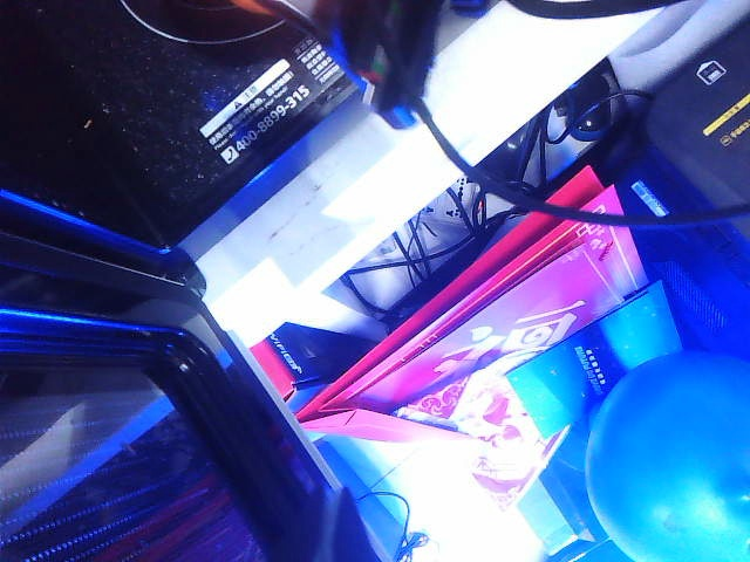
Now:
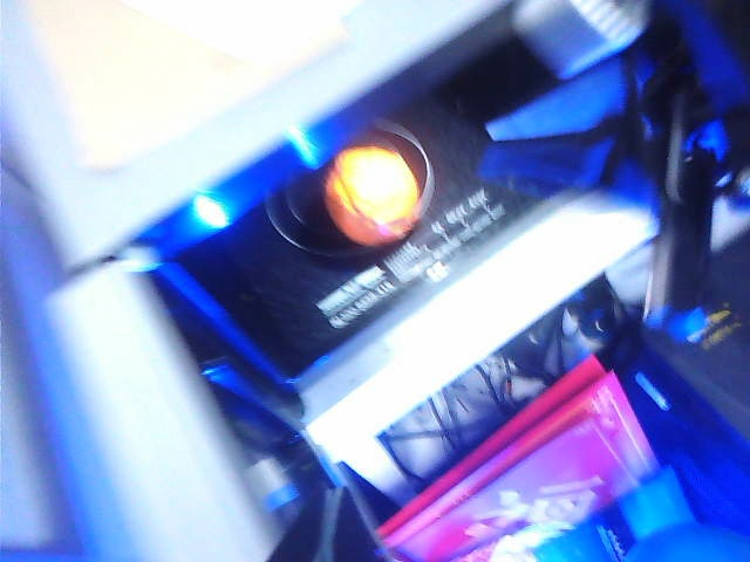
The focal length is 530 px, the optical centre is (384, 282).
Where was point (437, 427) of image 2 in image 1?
[402, 257]
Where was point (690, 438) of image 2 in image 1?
[688, 250]
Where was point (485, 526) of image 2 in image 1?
[456, 361]
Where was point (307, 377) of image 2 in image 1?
[203, 237]
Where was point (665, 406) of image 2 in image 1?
[661, 213]
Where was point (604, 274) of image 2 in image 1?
[606, 58]
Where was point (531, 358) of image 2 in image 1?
[510, 171]
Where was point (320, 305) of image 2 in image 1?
[203, 129]
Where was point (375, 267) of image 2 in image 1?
[283, 62]
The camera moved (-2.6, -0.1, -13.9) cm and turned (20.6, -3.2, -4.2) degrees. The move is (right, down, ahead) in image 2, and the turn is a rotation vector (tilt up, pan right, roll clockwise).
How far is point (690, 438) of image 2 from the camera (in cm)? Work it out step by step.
In image 1: (688, 250)
Lens distortion: small
With the camera's turn undone = (688, 250) rotated by (-20.6, 3.2, 4.2) degrees = (741, 474)
Disparity in x = 741 - 690 = 51 px
Pixels from centre = 741 - 384 = 357 px
Depth = (focal length × move right - pixels from centre × move ahead) / disparity = (530 × (-2.6) - 357 × (-13.9)) / 51 = (-1378 - (-4962.3)) / 51 = 3584.3 / 51 = 70.3 cm
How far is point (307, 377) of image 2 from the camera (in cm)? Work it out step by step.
In image 1: (203, 237)
Lens distortion: small
With the camera's turn undone = (203, 237) rotated by (-20.6, 3.2, 4.2) degrees = (227, 418)
Disparity in x = 227 - 307 = -80 px
Pixels from centre = 227 - 384 = -157 px
Depth = (focal length × move right - pixels from centre × move ahead) / disparity = (530 × (-2.6) - (-157) × (-13.9)) / (-80) = (-1378 - 2182.3) / (-80) = -3560.3 / (-80) = 44.5 cm
